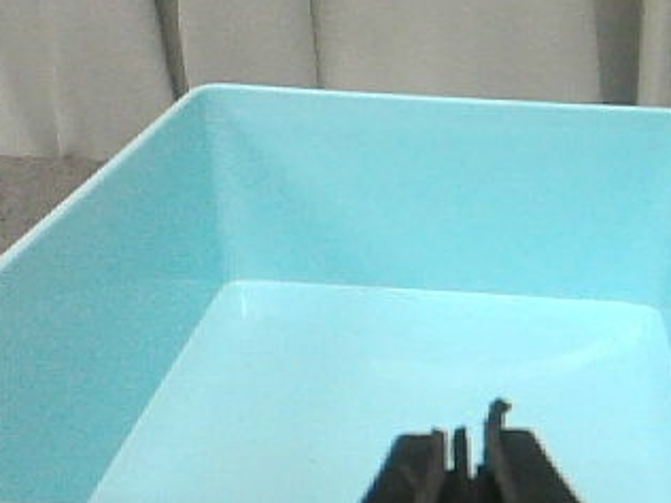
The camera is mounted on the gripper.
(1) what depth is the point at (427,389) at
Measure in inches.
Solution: It's roughly 17.1 inches from the lens.
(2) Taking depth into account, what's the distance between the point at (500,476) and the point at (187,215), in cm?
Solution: 37.8 centimetres
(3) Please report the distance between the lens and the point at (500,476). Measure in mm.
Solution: Approximately 106 millimetres.
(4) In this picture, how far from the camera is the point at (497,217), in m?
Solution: The camera is 0.491 metres from the point at (497,217).
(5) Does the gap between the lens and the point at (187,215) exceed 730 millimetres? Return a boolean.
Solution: False
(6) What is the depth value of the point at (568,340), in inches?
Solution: It's about 18.4 inches away.
